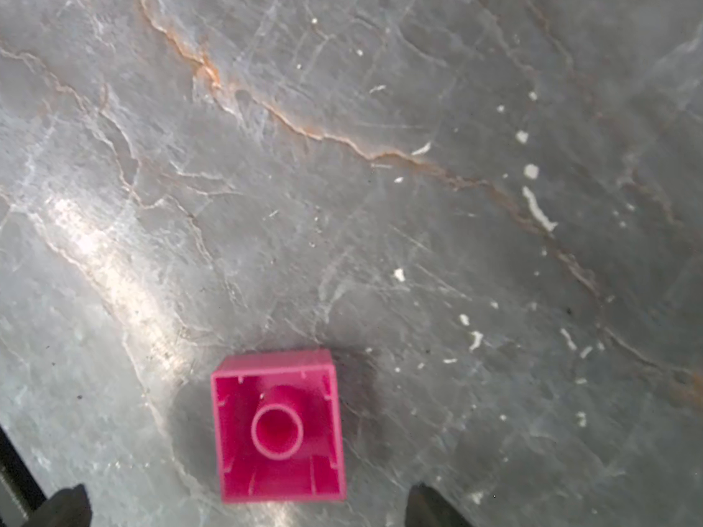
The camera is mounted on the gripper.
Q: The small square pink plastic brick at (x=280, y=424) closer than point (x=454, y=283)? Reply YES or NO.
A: YES
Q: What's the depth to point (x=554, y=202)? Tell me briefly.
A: 14 centimeters.
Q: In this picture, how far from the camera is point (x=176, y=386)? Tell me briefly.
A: Roughly 12 centimeters.
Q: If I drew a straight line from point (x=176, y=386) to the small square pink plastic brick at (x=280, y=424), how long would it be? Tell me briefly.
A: About 4 centimeters apart.
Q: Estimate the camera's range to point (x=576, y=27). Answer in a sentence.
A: It's about 14 centimeters away.
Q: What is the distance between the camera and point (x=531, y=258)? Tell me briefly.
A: 13 centimeters, roughly.
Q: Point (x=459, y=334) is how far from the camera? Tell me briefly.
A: Roughly 13 centimeters from the viewpoint.
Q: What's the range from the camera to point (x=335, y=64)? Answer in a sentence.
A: The depth is 13 centimeters.
